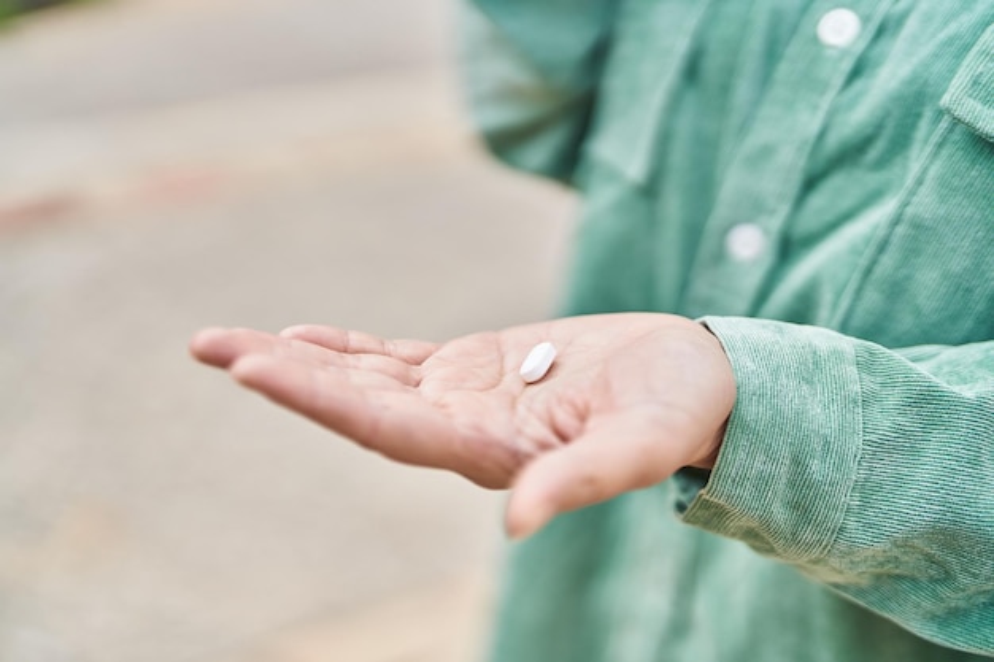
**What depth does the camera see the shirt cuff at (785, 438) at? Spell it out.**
Fifty-eight centimetres.

